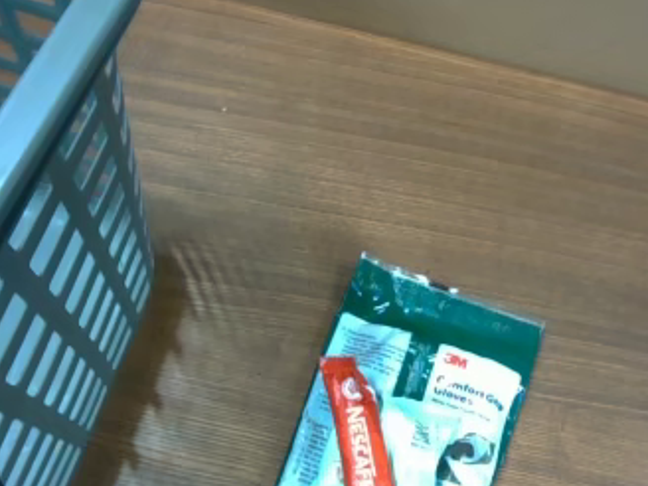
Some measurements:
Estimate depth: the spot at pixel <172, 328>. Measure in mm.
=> 441 mm
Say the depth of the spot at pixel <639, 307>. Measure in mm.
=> 459 mm
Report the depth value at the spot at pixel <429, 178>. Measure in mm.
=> 498 mm
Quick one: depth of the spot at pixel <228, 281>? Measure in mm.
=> 457 mm
